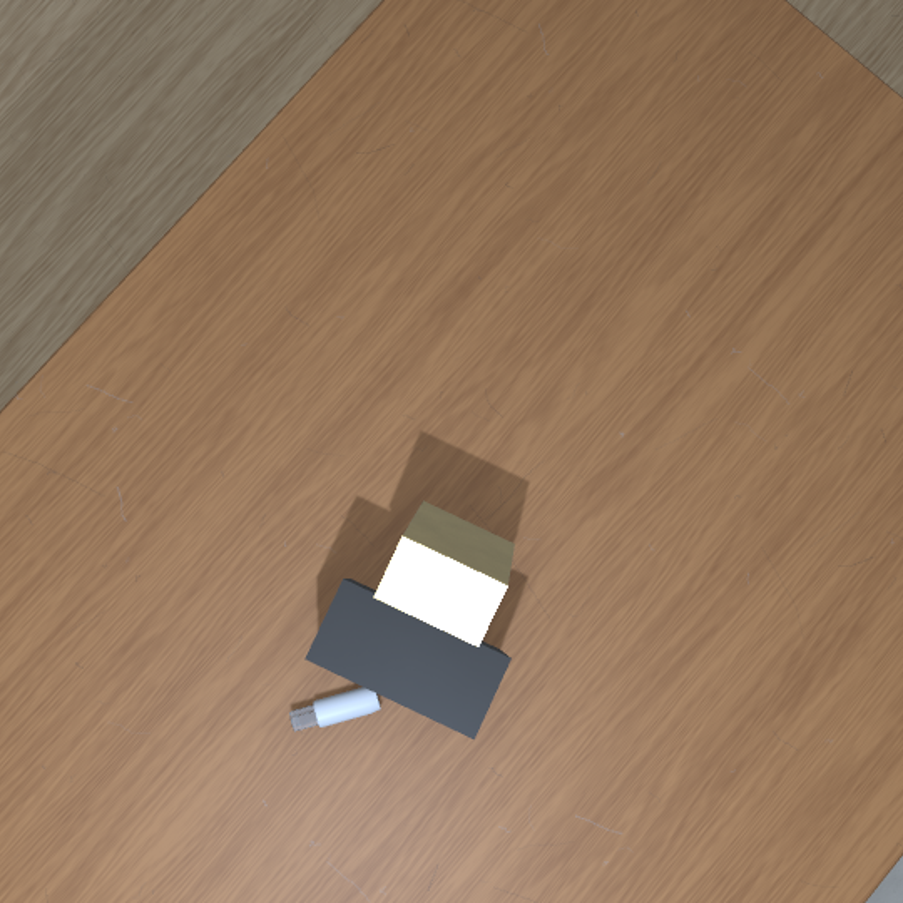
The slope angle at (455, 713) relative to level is 0 degrees.
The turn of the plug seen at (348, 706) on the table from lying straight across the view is 15 degrees.
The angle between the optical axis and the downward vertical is 6 degrees.
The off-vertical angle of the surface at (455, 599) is 74 degrees.
